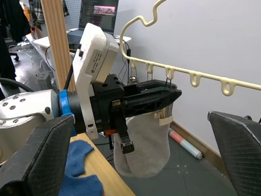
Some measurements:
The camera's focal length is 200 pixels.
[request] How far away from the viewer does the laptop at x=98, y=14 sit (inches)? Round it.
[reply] From the viewpoint of this photo, the laptop at x=98, y=14 is 51in away.
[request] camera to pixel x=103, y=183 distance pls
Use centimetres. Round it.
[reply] Relative to the camera, pixel x=103, y=183 sits at a depth of 38cm.
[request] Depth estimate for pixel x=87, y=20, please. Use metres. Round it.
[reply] The z-distance from the camera to pixel x=87, y=20 is 1.35m.
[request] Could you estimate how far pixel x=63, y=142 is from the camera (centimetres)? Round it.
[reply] Pixel x=63, y=142 has a depth from the camera of 9cm.
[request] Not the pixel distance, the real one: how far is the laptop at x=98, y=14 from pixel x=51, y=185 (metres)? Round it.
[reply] In the real scene, the laptop at x=98, y=14 and pixel x=51, y=185 are separated by 1.37m, point to point.
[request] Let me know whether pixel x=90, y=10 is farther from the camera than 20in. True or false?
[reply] true
